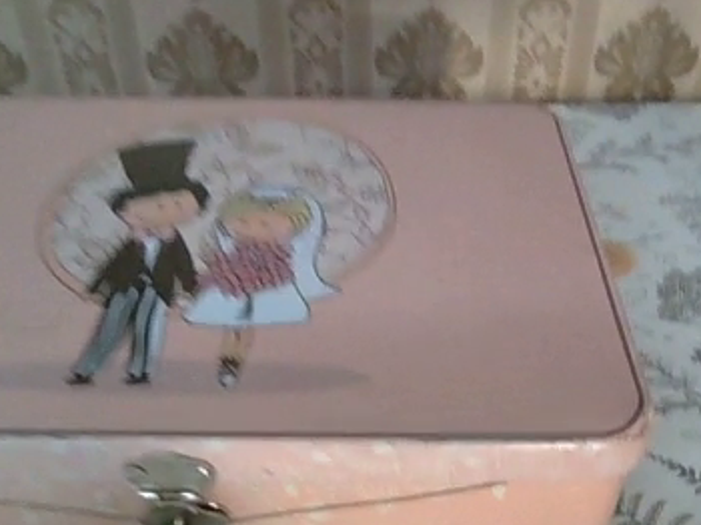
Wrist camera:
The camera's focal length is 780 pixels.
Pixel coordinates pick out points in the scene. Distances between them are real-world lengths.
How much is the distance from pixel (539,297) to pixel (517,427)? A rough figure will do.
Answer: 5 cm
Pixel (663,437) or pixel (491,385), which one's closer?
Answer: Pixel (491,385)
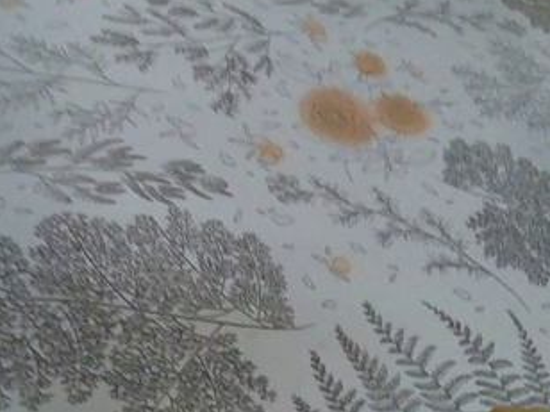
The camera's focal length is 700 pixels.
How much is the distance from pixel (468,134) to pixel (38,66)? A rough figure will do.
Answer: 24 cm
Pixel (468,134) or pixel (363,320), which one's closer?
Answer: Pixel (363,320)
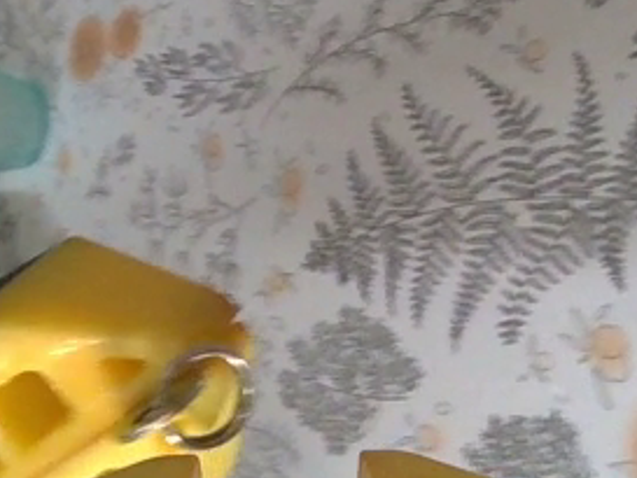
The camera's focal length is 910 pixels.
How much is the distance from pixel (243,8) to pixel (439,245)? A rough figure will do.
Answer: 16 cm
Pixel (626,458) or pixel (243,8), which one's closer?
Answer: Pixel (626,458)
